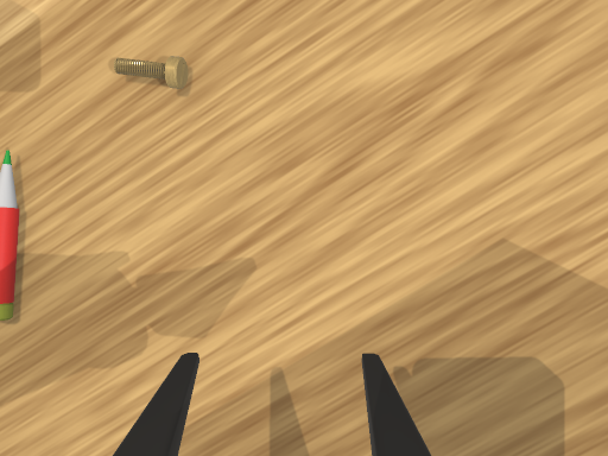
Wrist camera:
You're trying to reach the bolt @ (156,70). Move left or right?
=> left
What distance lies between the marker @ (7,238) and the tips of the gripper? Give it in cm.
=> 17.3
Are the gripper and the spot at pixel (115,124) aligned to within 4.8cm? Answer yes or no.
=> No.
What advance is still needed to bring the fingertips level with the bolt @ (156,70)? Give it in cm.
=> 12.9
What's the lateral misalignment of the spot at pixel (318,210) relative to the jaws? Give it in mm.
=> 14 right
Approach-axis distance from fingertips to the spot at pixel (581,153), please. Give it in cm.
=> 9.1
